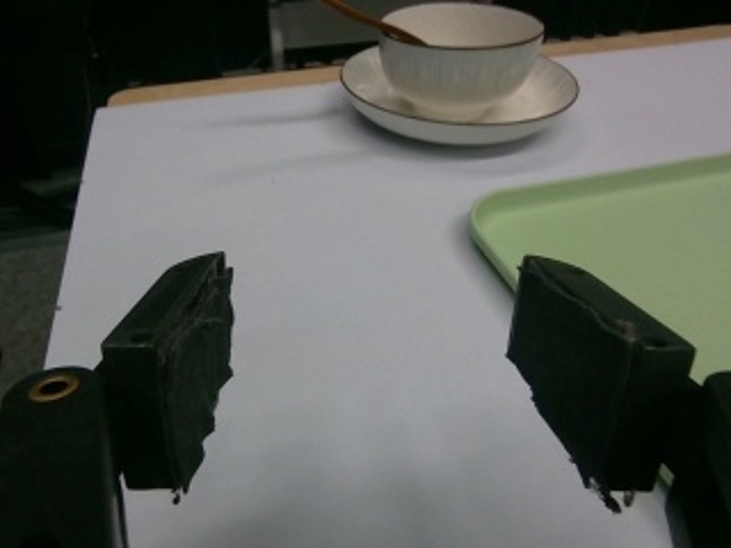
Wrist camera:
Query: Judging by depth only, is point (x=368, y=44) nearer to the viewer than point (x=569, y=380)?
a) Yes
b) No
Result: b)
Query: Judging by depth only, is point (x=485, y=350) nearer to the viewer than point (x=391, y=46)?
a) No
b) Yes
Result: b)
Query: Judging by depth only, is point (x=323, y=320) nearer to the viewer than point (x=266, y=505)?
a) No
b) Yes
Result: a)
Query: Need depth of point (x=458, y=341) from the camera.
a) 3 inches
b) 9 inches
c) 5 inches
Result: b)
